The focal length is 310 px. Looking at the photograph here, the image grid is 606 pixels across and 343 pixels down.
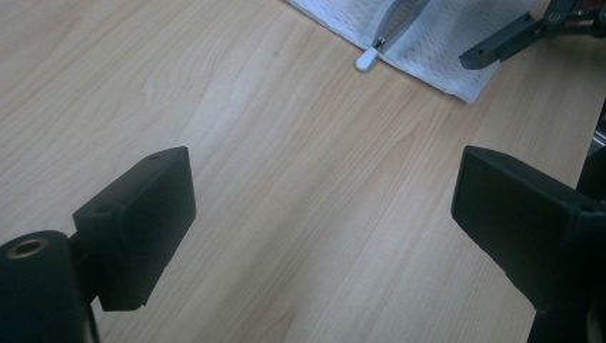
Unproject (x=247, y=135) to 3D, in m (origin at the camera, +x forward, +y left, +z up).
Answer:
(0.202, 0.036, 0.024)

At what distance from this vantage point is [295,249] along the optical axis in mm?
181

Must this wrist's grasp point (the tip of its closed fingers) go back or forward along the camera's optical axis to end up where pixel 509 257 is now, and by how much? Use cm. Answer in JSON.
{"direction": "back", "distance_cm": 3.1}

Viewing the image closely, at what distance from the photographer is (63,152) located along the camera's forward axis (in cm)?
18.0

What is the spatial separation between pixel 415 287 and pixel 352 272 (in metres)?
0.04

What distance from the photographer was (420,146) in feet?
0.72

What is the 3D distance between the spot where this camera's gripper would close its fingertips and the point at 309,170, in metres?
0.09

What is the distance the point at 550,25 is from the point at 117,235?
232 millimetres

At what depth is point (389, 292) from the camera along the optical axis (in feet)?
0.59

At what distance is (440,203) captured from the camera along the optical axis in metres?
0.21

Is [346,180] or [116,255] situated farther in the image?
[346,180]

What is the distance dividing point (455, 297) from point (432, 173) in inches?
3.14

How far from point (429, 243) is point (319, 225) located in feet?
0.23

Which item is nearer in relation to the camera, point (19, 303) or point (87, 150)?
point (19, 303)

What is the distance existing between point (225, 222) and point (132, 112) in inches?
3.66

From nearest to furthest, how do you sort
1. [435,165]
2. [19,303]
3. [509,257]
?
[19,303] < [509,257] < [435,165]

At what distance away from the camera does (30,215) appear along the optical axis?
0.545 ft

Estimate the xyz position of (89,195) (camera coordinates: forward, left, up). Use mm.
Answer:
(174, 121, -13)

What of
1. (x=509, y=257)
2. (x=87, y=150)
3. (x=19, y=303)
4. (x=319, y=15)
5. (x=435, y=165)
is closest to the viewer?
(x=19, y=303)

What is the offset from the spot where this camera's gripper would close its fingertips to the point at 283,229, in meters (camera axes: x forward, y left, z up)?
(0.077, 0.016, -0.039)

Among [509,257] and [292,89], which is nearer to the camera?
[509,257]

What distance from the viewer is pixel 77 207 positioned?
6.73 inches

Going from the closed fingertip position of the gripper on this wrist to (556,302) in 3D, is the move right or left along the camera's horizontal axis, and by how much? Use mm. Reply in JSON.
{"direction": "right", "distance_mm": 49}

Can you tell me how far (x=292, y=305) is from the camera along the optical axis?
171 mm

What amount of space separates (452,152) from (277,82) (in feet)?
0.44

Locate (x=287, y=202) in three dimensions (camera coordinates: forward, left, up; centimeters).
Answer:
(19.1, 0.9, -1.9)

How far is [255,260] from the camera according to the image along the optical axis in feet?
0.58
